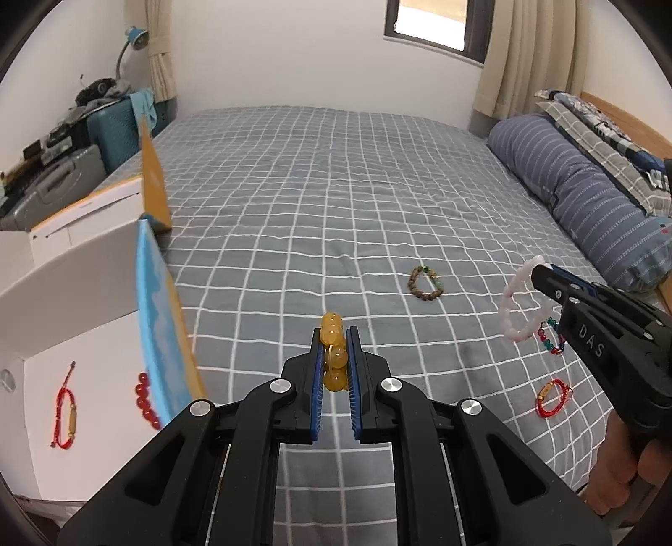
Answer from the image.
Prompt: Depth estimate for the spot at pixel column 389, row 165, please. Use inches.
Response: About 26.6 inches

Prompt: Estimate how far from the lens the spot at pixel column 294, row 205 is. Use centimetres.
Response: About 46.6 centimetres

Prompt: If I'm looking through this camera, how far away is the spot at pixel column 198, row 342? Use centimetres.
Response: About 24.3 centimetres

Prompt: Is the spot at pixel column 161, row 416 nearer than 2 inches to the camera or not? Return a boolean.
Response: False

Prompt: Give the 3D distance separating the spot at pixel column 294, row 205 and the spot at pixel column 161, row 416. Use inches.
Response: About 16.7 inches

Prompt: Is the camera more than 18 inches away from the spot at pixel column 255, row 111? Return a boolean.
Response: True

